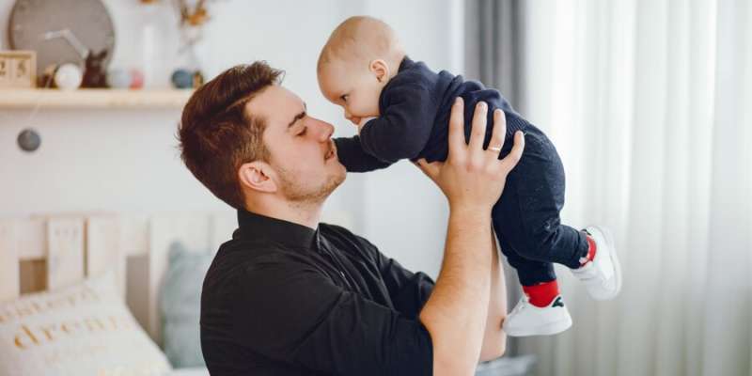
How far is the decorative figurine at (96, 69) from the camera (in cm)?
323.4
